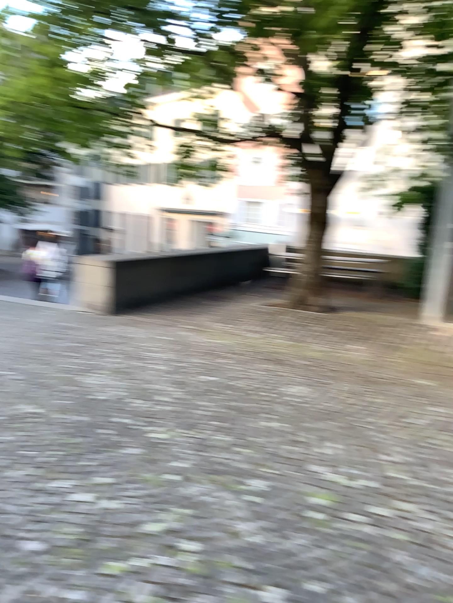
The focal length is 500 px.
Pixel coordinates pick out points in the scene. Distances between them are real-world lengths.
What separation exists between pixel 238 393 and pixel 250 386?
0.22 m

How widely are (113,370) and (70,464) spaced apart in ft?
6.52

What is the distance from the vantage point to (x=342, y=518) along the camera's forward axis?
225 cm

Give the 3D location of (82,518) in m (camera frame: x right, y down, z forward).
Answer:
(-0.63, 0.99, 2.21)

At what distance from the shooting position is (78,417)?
346 centimetres

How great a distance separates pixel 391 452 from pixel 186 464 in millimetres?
1217

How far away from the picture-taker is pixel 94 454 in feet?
9.41

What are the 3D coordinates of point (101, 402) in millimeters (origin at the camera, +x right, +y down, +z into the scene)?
(-937, 816, 3777)

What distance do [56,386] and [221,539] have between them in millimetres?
2510

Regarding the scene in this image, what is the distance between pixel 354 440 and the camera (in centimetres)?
313

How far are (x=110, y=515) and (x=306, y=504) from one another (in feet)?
2.97

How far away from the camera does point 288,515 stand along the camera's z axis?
7.41ft

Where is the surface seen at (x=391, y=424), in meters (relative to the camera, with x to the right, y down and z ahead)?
(1.14, 0.89, 3.44)

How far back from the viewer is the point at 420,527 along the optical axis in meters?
2.19

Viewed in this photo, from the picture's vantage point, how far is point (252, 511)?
7.51ft

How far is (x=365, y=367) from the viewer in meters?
4.92

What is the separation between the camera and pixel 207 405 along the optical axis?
3779 mm
